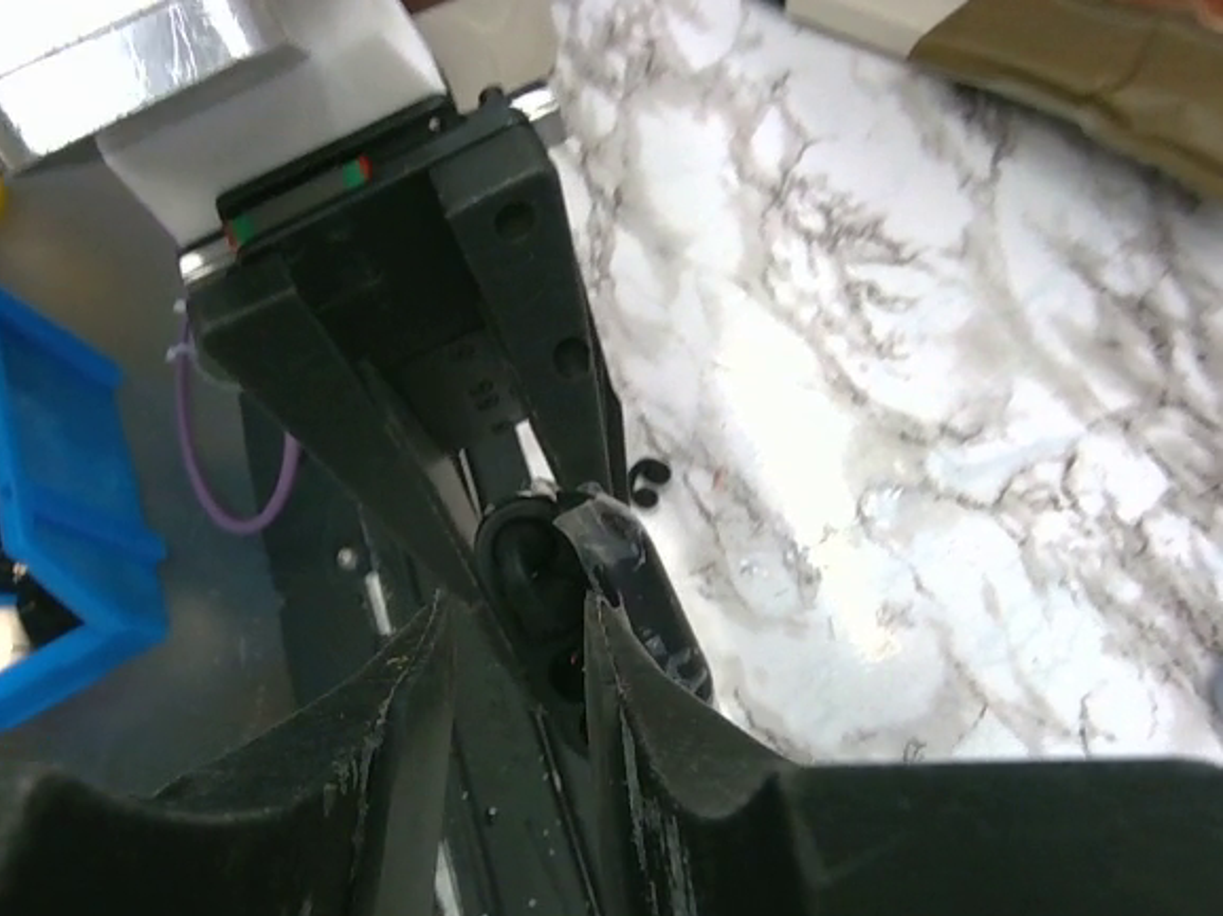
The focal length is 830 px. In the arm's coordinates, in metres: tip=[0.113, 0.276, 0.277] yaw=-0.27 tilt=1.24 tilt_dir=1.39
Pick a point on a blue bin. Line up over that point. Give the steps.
Blue bin: pixel (68, 508)
Spot straight below the gripper: (569, 660)
Offset right in the picture ≈ -0.298 m
Offset up in the picture ≈ 0.121 m
Picture right, in the arm's axes = (cos(yaw), sin(yaw)) = (cos(-0.27), sin(-0.27)) = (0.964, -0.267)
Picture up, in the arm's axes = (-sin(yaw), cos(yaw)) = (0.267, 0.964)
Move = offset right * picture right + offset up * picture up = -0.298 * (0.964, -0.267) + 0.121 * (0.267, 0.964) = (-0.255, 0.196) m
New position = tip + move = (0.113, 0.276) + (-0.255, 0.196) = (-0.142, 0.472) m
Length of the move = sqrt((-0.255)^2 + 0.196^2) = 0.322 m
Already lined up (within 0.02 m)? 0.322 >= 0.02, so no
